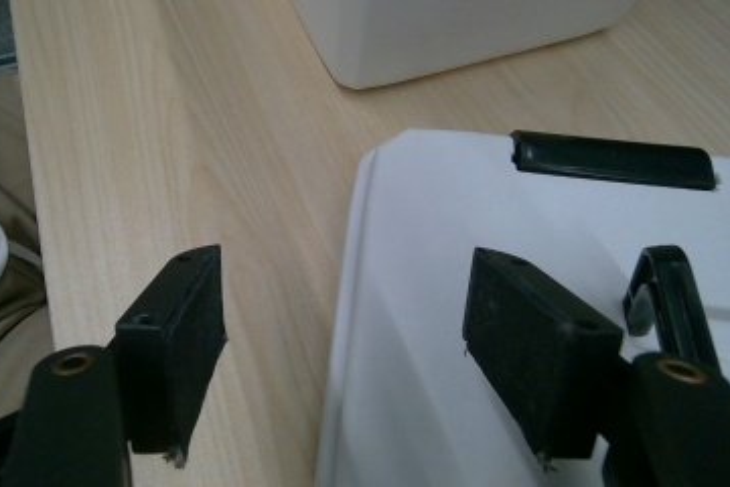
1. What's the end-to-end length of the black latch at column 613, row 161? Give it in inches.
2.7 in.
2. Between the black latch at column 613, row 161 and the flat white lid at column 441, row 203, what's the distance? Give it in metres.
0.066 m.
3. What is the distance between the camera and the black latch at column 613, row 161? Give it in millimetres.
158 mm.
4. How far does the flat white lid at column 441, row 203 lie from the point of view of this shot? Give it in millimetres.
156 mm.
